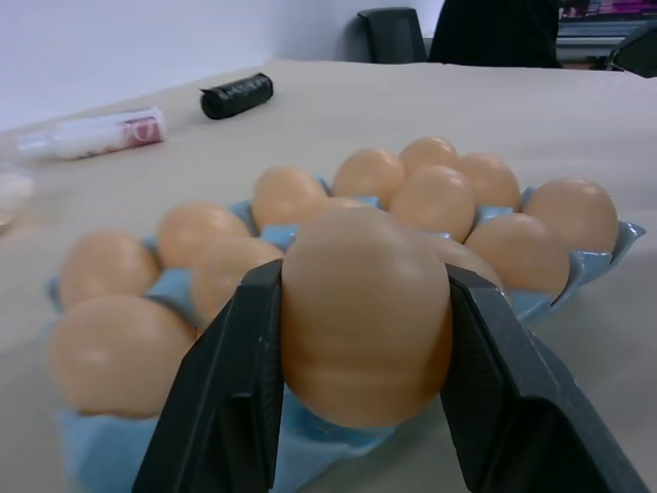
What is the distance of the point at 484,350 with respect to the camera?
0.214ft

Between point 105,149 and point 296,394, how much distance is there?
1.459 feet

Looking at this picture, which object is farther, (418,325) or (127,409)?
(127,409)

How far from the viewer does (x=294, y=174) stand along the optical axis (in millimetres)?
201

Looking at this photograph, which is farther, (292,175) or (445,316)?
(292,175)

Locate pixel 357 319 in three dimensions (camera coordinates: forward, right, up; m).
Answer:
(0.074, 0.005, -0.013)

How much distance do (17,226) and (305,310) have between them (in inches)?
12.70

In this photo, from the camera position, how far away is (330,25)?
92.2 cm

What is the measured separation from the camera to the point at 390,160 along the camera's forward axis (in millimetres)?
209

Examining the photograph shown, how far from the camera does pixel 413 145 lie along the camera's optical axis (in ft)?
0.776

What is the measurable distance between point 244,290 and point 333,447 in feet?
0.147

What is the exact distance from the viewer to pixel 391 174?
0.205 meters

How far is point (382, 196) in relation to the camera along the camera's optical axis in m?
0.199

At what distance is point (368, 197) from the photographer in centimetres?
21.4

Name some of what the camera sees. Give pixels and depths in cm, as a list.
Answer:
- smooth pale orange-tan egg (365, 313): 7.4 cm

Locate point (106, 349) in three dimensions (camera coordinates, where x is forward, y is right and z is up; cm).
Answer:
(11.9, -6.6, -3.0)
